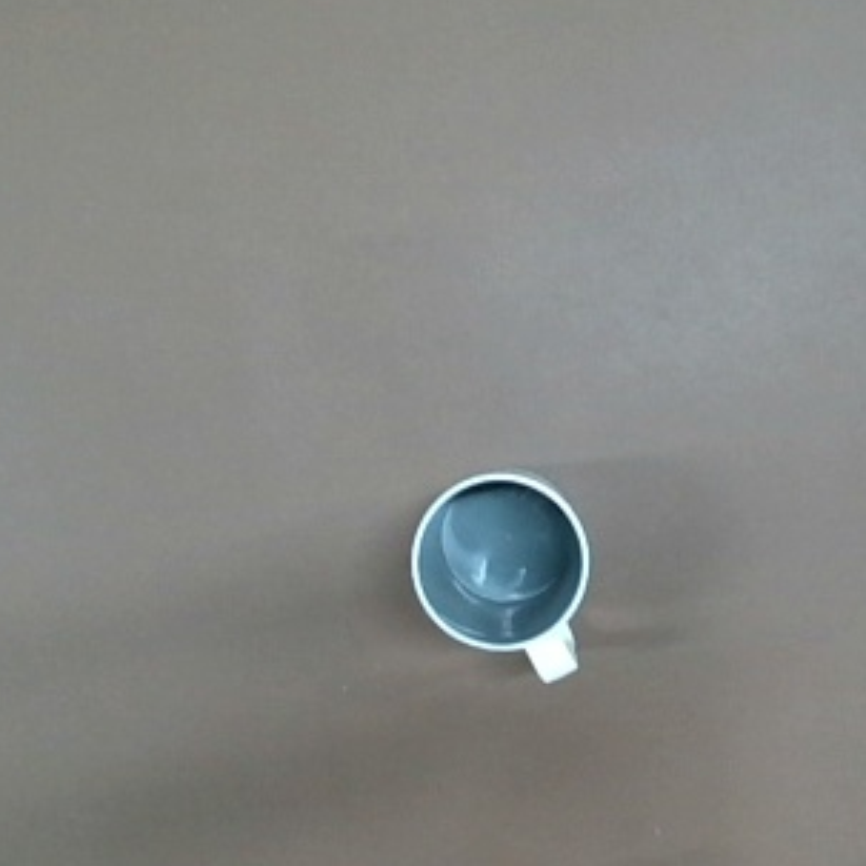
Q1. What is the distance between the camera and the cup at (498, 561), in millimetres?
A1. 598 mm.

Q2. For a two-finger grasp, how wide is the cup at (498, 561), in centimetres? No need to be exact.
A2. 9 cm.

